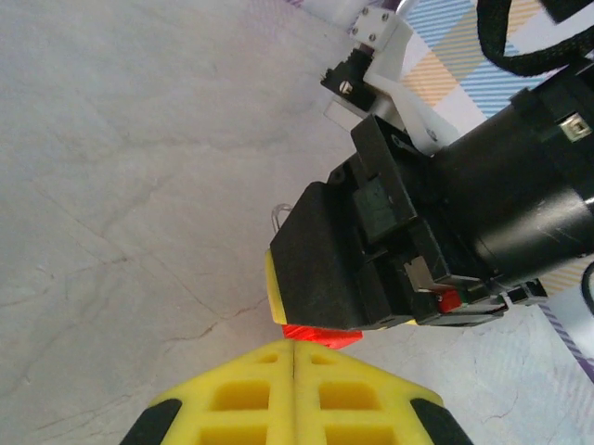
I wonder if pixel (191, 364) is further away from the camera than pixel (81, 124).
no
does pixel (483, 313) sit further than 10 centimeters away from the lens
yes
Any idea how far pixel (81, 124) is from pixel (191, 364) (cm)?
about 14.8 centimeters
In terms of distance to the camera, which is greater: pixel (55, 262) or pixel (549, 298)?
pixel (549, 298)
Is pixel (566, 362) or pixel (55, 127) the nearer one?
pixel (55, 127)
